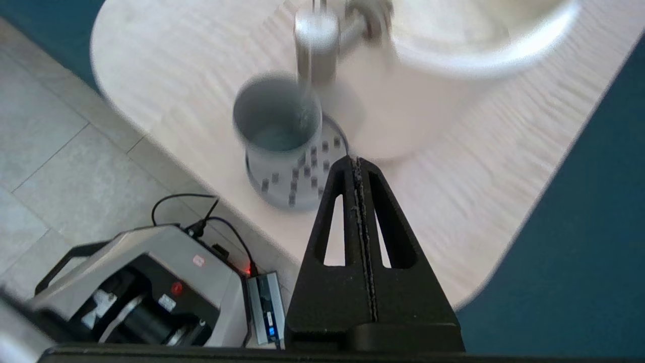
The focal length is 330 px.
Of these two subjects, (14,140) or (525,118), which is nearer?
(525,118)

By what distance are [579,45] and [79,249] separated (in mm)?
1243

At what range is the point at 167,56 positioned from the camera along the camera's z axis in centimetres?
46.7

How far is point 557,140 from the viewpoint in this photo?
0.459 metres

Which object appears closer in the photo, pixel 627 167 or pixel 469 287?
pixel 469 287

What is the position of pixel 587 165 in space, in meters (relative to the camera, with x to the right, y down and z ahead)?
(0.652, -0.039, 0.790)

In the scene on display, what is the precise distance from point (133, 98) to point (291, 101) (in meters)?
0.279

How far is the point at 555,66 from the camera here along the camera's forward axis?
1.582 ft

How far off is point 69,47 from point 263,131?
2.598ft

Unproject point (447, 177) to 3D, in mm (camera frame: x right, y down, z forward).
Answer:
(170, -6, 439)

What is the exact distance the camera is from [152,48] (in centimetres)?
46.9

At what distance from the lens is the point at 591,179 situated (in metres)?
0.782

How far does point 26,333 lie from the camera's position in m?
0.428

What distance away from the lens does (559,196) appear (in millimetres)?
767

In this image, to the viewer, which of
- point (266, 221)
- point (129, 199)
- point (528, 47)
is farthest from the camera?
point (129, 199)

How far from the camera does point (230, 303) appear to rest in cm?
90.8

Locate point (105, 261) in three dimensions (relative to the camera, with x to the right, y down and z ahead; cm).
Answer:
(-60.7, 22.4, 90.7)

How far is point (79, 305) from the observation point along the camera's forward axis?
0.885m

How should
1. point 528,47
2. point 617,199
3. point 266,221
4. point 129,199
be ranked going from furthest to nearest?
point 129,199
point 617,199
point 266,221
point 528,47

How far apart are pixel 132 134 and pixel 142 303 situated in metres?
0.662

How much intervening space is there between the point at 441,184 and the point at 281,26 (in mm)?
324

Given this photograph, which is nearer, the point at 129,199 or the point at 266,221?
the point at 266,221

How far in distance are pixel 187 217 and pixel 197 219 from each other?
0.139 ft
